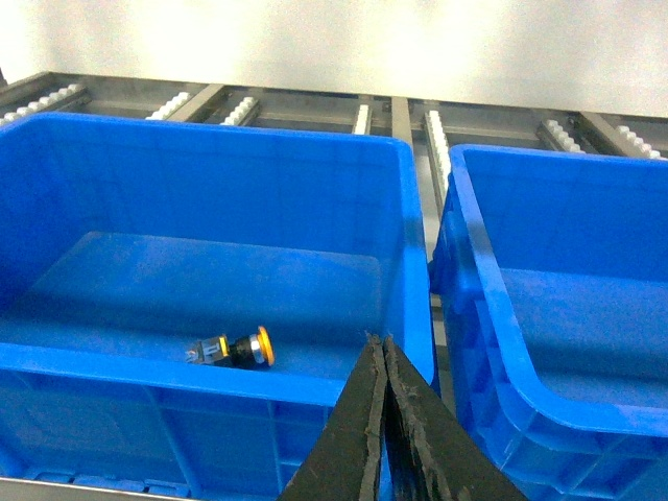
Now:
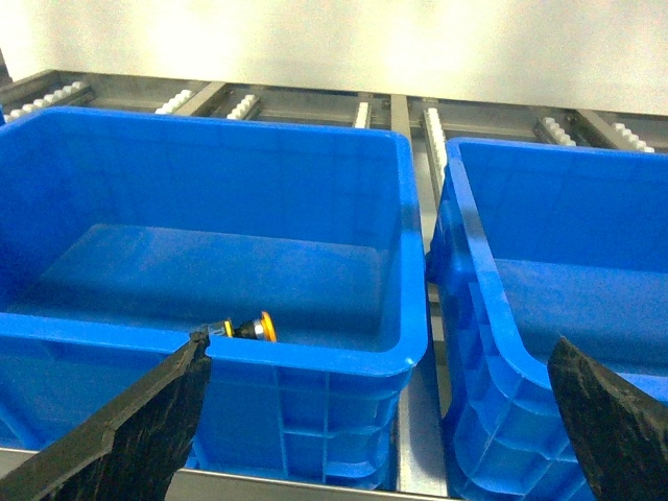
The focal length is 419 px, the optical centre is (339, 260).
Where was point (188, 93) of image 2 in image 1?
[186, 95]
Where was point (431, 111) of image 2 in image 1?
[432, 113]
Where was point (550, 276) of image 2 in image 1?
[556, 286]
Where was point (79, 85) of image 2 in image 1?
[75, 87]
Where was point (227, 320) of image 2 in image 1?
[222, 336]
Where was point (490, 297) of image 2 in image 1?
[499, 320]
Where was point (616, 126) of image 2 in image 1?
[620, 129]
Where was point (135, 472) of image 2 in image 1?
on the gripper
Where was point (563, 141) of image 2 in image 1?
[567, 145]
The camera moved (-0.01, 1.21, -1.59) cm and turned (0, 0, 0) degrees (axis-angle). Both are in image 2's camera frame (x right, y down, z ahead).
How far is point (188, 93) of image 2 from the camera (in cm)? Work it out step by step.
Match in image 1: (186, 95)
Lens distortion: small
Without the rotation = (186, 95) rotated by (0, 0, 0) degrees = (186, 95)
Shift in x = 186 - 188 = -2 px, too small to triangulate
Depth ≈ 105.7 cm
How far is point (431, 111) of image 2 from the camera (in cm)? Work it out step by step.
Match in image 1: (432, 113)
Lens distortion: small
Without the rotation = (432, 113) rotated by (0, 0, 0) degrees = (432, 113)
Shift in y = 113 - 111 = 2 px, too small to triangulate
Depth ≈ 102.0 cm
